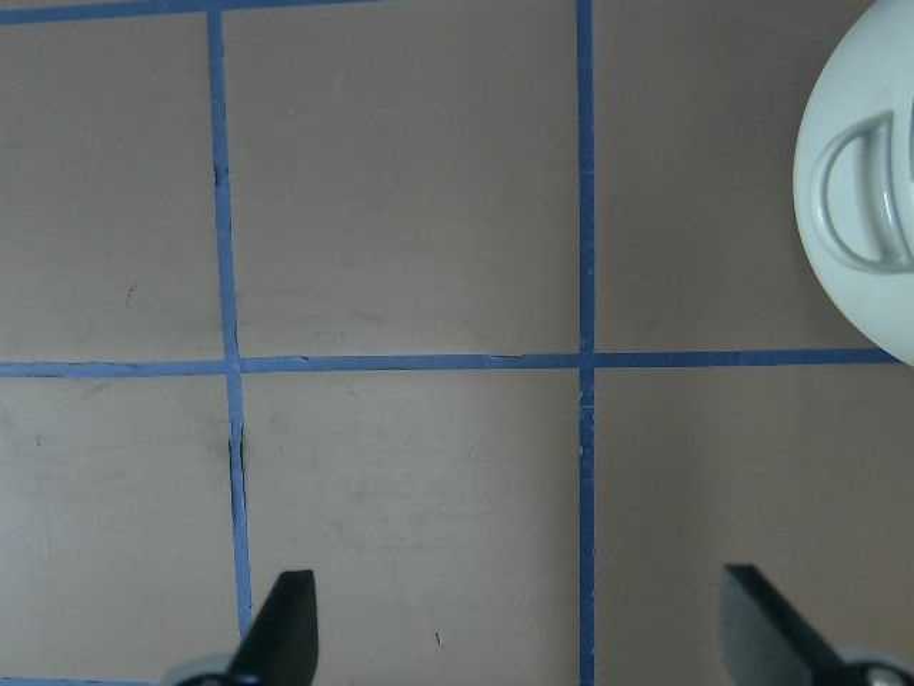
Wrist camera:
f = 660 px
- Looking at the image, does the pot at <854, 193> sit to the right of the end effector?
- yes
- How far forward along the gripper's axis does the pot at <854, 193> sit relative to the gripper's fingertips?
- 16.0 centimeters
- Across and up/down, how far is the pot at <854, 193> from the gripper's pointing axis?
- 17.2 centimeters to the right and 11.2 centimeters up
